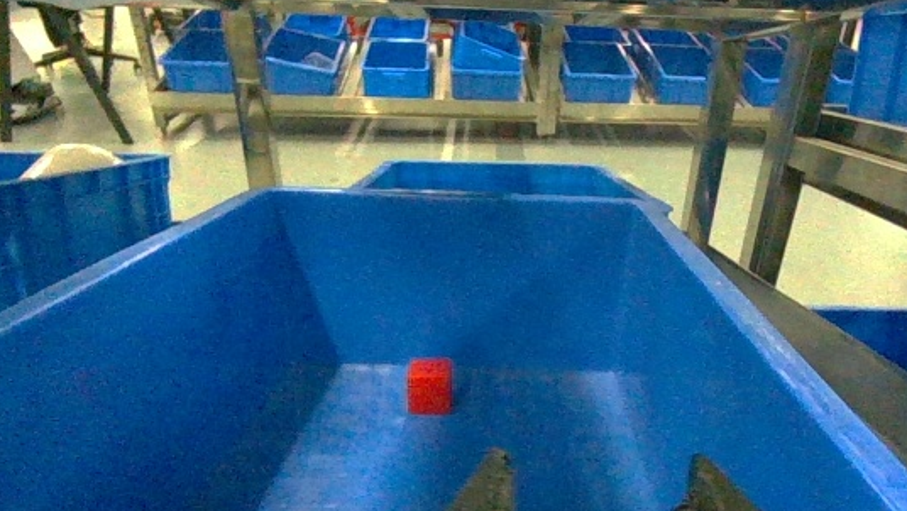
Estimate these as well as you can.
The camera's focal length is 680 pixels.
Input: What distance is the large blue crate located at (212,479) from the robot's fingertips? A rough figure will do.
Output: 442 mm
